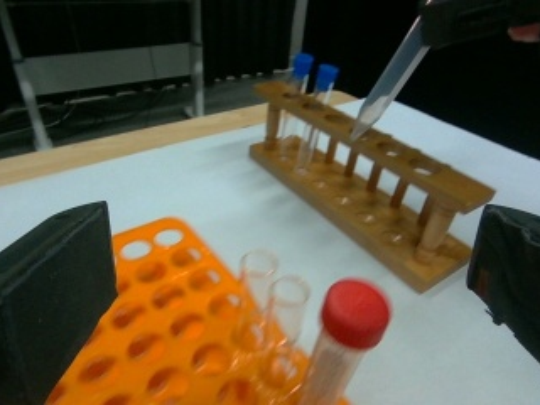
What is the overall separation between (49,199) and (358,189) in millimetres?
294

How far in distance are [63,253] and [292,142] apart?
0.383 m

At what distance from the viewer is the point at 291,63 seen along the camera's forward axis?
2758 mm

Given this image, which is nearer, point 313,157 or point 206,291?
point 206,291

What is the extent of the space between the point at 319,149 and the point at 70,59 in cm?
145.1

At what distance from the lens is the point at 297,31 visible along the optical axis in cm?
264.8

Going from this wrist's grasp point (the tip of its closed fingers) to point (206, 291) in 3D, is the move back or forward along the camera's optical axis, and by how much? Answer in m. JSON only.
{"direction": "forward", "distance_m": 0.091}

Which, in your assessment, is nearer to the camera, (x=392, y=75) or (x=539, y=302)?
(x=539, y=302)

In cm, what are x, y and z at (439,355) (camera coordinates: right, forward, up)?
(11.0, 24.1, -9.9)

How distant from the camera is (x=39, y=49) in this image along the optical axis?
1.604 m

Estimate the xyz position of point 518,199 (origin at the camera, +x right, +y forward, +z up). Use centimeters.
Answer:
(26.9, 40.3, 0.3)

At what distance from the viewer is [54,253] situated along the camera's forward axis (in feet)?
0.212

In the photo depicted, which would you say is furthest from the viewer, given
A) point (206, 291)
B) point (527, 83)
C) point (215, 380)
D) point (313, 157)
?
point (527, 83)

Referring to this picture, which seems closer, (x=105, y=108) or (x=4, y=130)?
(x=4, y=130)

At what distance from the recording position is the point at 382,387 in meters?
0.220

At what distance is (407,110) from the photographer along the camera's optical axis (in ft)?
1.936

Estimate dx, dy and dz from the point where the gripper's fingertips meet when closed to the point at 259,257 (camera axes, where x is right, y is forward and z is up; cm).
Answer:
(-1.0, 4.2, -1.6)

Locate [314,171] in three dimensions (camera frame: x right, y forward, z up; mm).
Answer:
(47, 388, 33)

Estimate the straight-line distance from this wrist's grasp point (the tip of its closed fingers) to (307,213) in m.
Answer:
0.240

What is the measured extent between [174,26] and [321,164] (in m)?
1.916

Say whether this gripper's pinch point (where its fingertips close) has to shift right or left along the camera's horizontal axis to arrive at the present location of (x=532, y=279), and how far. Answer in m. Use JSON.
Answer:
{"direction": "right", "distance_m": 0.045}

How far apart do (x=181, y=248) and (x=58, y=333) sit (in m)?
0.165

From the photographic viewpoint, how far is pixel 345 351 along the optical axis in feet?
0.381

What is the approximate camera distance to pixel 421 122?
0.556m

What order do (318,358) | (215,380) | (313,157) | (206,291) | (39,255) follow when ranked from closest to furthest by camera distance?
(39,255)
(318,358)
(215,380)
(206,291)
(313,157)

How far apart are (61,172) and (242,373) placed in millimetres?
306

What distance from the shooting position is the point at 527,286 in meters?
0.073
